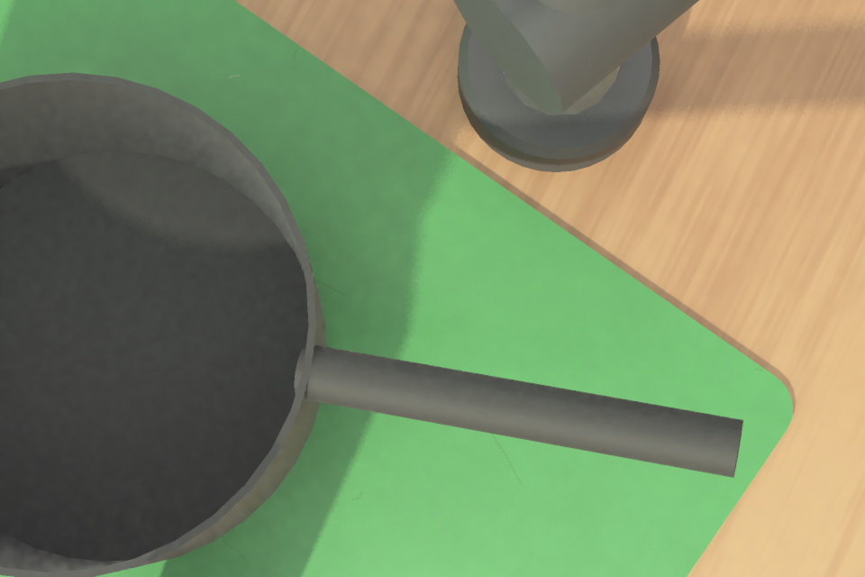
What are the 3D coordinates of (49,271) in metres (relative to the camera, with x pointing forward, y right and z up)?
(0.779, -0.176, 0.008)

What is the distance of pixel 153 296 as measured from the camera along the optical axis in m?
0.78

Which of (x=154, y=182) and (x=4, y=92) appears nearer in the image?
(x=4, y=92)

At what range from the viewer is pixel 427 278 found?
783mm

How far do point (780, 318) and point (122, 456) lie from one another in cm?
30.7

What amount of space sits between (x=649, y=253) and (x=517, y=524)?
13.9cm

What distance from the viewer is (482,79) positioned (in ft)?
2.50

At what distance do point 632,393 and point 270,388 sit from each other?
0.541 ft

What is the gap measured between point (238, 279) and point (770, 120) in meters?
0.26

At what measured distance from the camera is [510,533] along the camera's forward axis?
0.77 m

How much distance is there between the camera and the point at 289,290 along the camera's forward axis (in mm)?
778

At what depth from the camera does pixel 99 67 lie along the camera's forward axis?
0.80 metres

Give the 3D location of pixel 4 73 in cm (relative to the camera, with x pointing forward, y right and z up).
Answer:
(79.7, -20.1, 10.1)

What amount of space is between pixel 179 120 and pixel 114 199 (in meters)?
0.10

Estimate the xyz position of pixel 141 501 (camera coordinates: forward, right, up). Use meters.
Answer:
(0.764, -0.131, -0.096)

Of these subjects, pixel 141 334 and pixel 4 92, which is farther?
pixel 141 334

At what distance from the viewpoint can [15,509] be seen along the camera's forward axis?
2.504 ft

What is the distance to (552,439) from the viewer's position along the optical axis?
0.64 m

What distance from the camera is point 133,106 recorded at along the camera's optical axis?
2.321ft

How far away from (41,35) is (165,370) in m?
0.17
